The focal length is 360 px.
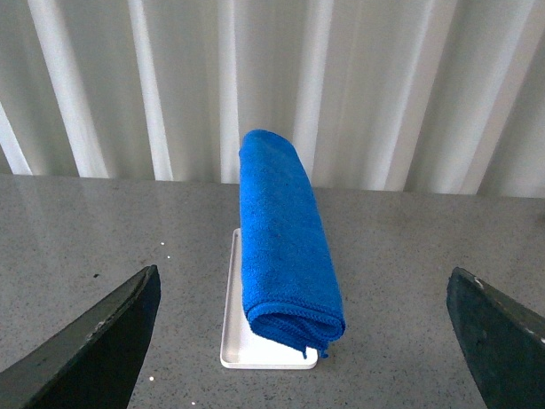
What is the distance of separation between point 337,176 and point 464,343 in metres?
0.672

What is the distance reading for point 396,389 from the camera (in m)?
0.364

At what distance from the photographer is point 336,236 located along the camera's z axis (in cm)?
59.6

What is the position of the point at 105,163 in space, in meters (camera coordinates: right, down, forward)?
(-0.347, -0.085, 0.728)

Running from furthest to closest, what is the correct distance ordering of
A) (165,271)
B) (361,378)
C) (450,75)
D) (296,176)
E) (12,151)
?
(12,151) → (450,75) → (165,271) → (296,176) → (361,378)

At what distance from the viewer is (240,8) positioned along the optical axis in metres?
0.552

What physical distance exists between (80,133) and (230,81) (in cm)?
31.8

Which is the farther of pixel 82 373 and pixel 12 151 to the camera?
pixel 12 151

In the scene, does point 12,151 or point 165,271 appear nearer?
point 165,271

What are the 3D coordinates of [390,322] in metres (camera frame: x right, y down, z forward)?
(0.147, 0.147, 0.441)

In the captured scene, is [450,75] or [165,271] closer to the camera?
[165,271]

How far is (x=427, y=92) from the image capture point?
628 millimetres

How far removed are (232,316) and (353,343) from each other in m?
0.149

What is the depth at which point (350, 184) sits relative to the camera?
0.773 meters

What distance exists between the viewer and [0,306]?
437 mm

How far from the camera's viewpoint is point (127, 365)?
3.21 inches

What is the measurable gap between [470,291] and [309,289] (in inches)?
8.47

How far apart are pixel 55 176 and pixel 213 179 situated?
13.21 inches

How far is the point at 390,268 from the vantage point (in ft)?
1.743

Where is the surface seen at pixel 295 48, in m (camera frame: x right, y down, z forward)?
(0.039, -0.269, 0.611)

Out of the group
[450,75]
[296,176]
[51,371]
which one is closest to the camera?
[51,371]

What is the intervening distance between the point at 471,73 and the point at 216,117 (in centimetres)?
47.1

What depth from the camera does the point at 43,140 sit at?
2.398 ft
